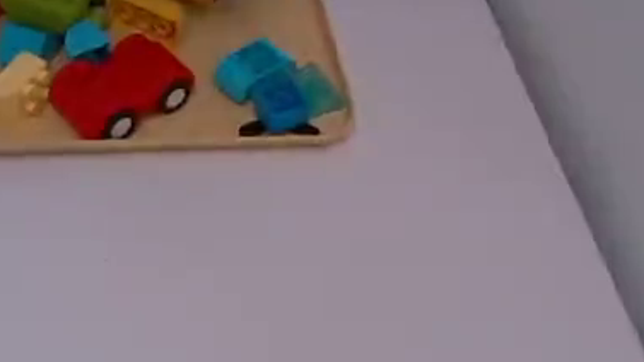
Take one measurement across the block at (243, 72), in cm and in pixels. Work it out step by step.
Actual size ≈ 5.5 cm
Edges: (222, 89), (276, 48)
Apparent size = √((276 − 222)² + (89 − 48)²) = 68 px
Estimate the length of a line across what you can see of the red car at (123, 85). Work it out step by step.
Actual size ≈ 9.0 cm
Edges: (65, 118), (174, 58)
Apparent size = √((174 − 65)² + (118 − 58)²) = 124 px
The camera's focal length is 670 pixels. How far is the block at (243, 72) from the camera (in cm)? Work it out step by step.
Depth = focal length × actual size / apparent size = 670 × 5.5 / 68 = 54.2 cm
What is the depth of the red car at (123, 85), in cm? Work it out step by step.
Depth = focal length × actual size / apparent size = 670 × 9.0 / 124 = 48.6 cm
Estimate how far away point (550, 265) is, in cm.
47.7
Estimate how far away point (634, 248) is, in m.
0.493
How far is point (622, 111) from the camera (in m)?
0.504
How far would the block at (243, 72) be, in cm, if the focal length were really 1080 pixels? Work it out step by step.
Depth = focal length × actual size / apparent size = 1080 × 5.5 / 68 = 87.4 cm
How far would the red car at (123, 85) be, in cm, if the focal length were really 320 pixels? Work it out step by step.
Depth = focal length × actual size / apparent size = 320 × 9.0 / 124 = 23.2 cm
